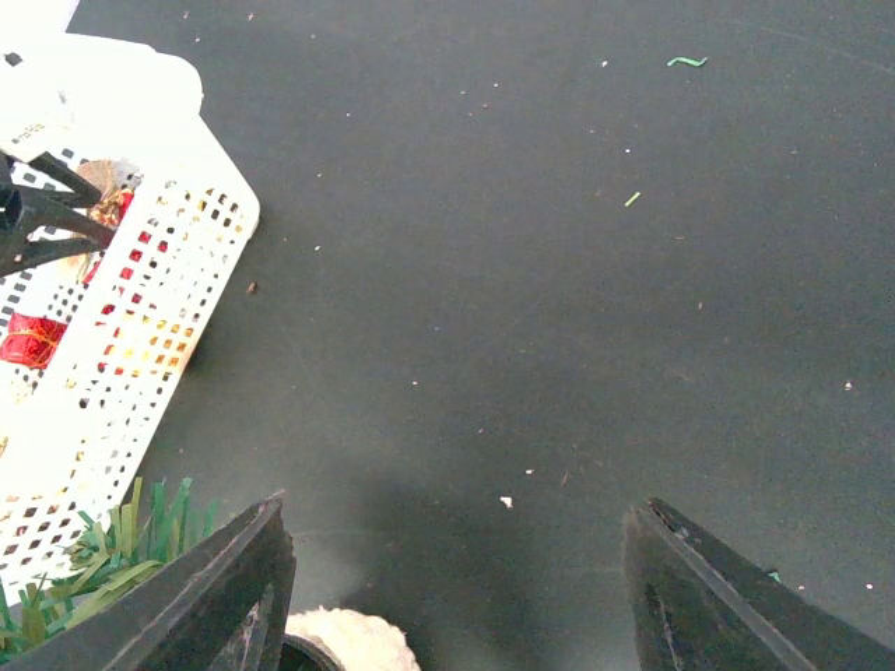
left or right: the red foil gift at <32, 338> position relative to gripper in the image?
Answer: Left.
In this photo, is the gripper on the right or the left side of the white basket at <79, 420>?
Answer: Right.
